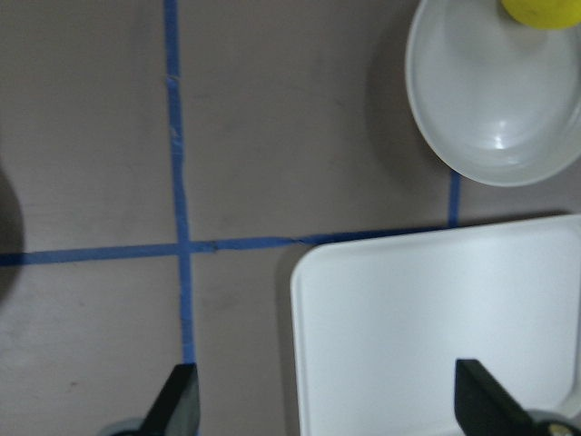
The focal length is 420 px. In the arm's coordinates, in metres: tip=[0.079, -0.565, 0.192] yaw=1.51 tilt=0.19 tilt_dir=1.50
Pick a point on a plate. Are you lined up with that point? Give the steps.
Plate: pixel (493, 81)
Spot straight below the gripper: (262, 261)
Offset right in the image ≈ 0.201 m
Offset up in the image ≈ 0.148 m
Image right, in the arm's axes = (cos(yaw), sin(yaw)) = (cos(1.51), sin(1.51)) = (0.061, 0.998)
Image up, in the arm's axes = (-sin(yaw), cos(yaw)) = (-0.998, 0.061)
Move = offset right * image right + offset up * image up = 0.201 * (0.061, 0.998) + 0.148 * (-0.998, 0.061) = (-0.135, 0.210) m
Target = tip + move = (0.079, -0.565) + (-0.135, 0.210) = (-0.056, -0.355) m
Distance to move = sqrt((-0.135)^2 + 0.210^2) = 0.250 m
Lined up (within 0.02 m)? 0.250 >= 0.02, so no
